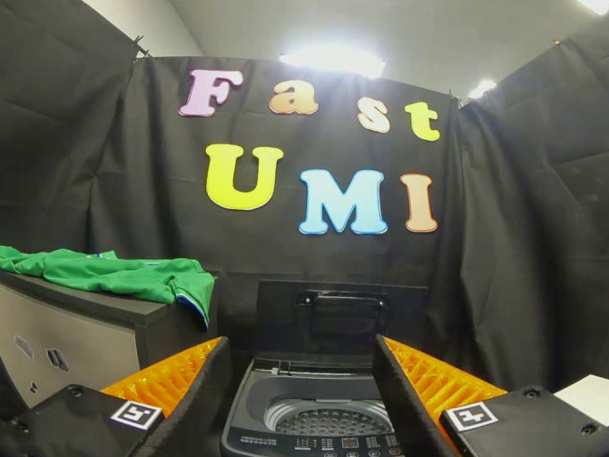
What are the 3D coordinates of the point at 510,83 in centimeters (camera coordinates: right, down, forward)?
(89.7, -71.6, 87.0)

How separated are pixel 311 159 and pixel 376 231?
0.44 meters

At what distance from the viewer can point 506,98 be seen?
911 mm

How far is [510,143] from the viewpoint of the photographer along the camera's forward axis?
0.92 metres

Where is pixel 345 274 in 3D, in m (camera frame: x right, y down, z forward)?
(0.165, 0.216, 1.170)

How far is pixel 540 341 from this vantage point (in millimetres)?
660

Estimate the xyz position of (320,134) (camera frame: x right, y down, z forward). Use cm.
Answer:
(7.1, -47.9, 123.5)

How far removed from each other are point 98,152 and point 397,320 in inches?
52.48

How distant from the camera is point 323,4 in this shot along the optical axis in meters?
1.59

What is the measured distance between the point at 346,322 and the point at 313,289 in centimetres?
10.5

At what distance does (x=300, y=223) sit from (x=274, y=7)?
2.05 meters

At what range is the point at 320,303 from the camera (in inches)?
22.45

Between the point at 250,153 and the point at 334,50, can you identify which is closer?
the point at 250,153

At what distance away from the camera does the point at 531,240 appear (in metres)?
0.81

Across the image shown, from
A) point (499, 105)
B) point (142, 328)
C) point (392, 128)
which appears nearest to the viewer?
point (142, 328)

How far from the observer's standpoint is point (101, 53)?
0.83m

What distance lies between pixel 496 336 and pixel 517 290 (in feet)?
0.70

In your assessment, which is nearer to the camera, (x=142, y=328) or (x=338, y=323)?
(x=142, y=328)

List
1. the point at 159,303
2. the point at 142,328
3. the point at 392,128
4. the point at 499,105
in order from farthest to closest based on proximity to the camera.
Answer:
the point at 392,128, the point at 499,105, the point at 159,303, the point at 142,328

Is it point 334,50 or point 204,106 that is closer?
point 204,106

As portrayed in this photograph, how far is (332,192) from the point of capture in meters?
1.20

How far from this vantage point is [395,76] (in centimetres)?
241.5

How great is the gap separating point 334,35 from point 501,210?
7.001 ft
